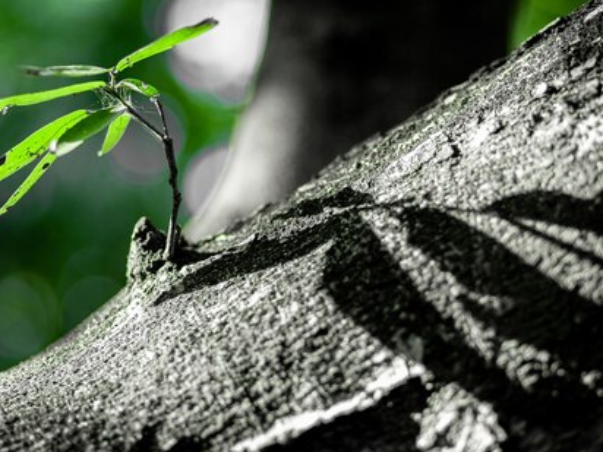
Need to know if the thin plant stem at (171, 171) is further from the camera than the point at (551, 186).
yes
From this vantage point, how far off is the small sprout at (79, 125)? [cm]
40.7 centimetres
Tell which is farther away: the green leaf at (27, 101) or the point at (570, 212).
the green leaf at (27, 101)
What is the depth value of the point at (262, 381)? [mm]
373 millimetres
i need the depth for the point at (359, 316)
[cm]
37.7 centimetres
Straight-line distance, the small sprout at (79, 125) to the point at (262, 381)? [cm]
10.3 centimetres
